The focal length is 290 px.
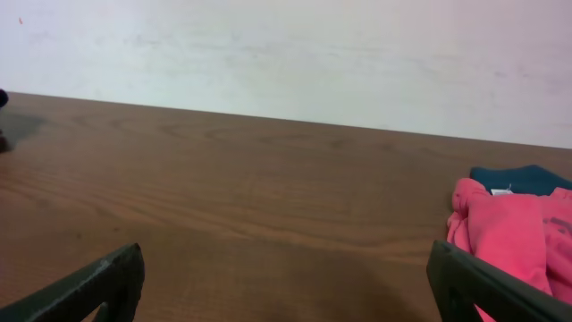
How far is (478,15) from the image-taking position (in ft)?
1.486

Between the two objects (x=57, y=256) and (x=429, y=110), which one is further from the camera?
(x=429, y=110)

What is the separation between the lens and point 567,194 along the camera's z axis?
35.0cm

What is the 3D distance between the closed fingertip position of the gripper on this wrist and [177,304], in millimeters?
210

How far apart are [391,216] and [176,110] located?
1.629 ft

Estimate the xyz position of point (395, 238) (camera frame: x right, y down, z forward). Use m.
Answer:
(0.131, 0.092, 0.338)

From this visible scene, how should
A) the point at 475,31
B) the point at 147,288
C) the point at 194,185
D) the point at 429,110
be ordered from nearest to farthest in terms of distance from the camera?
the point at 147,288
the point at 194,185
the point at 475,31
the point at 429,110

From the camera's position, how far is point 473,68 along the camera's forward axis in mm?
492

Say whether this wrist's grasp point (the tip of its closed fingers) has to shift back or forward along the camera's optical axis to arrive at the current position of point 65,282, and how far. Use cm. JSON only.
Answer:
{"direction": "back", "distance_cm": 2.7}

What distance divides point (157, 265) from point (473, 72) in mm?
559

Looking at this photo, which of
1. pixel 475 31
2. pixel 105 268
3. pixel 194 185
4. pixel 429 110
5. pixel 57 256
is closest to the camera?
pixel 105 268

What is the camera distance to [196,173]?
1.433 ft

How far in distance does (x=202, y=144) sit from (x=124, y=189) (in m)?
0.154

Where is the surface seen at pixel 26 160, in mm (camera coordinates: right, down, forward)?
(-402, 1, 449)

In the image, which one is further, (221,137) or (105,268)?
(221,137)

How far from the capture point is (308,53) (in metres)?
0.528

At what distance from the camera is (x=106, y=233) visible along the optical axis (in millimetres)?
325

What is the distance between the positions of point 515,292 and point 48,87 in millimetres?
878

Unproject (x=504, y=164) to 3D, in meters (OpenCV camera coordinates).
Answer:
(0.379, 0.007, 0.492)

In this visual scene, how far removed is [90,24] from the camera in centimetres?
57.5

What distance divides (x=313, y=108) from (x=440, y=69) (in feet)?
0.767

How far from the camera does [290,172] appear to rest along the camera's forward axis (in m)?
0.450

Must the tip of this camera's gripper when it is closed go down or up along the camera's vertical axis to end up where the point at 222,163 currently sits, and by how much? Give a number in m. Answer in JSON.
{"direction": "up", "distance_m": 0.029}

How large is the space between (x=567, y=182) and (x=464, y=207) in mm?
193

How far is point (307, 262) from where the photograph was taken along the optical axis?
30.2 centimetres

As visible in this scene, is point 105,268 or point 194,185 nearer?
point 105,268

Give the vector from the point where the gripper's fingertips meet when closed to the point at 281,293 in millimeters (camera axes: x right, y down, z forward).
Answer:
(-2, 90, 175)
